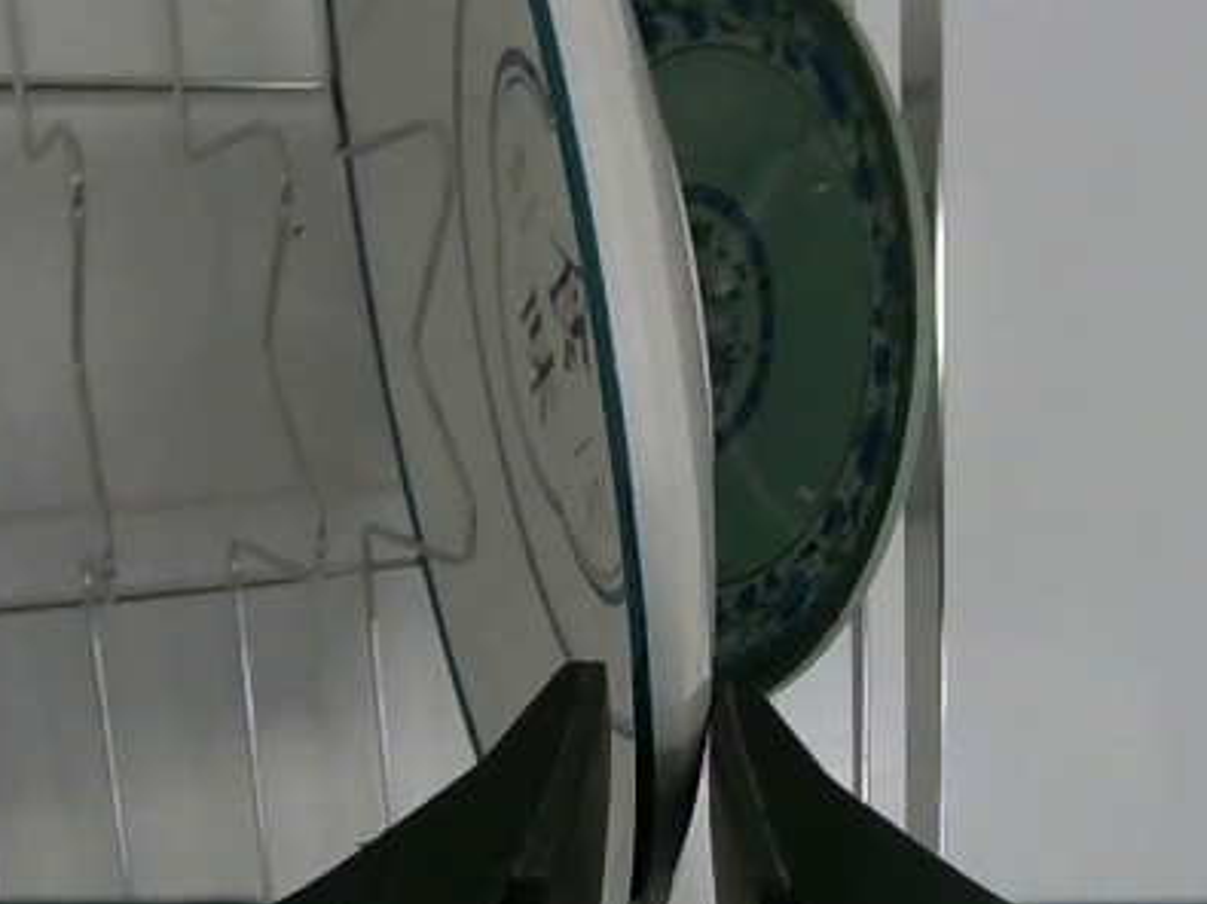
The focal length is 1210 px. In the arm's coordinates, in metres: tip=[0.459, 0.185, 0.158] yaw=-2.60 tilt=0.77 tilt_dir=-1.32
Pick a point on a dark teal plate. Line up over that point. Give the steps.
Dark teal plate: pixel (802, 294)
Where the gripper would land: (647, 699)
Gap right in the image ≈ 0.037 m
Gap up in the image ≈ 0.051 m
Image right, in the arm's axes = (cos(yaw), sin(yaw)) = (cos(-2.60), sin(-2.60)) = (-0.857, -0.516)
Image up, in the arm's axes = (-sin(yaw), cos(yaw)) = (0.516, -0.857)
Move = gap right × image right + gap up × image up = 0.037 × (-0.857, -0.516) + 0.051 × (0.516, -0.857) = (-0.005, -0.063) m
Target = tip + move = (0.459, 0.185) + (-0.005, -0.063) = (0.454, 0.122) m
Length of the move = √((-0.005)² + (-0.063)²) = 0.063 m
Lined up to begin with (within 0.02 m)? 0.063 ≥ 0.02, so no
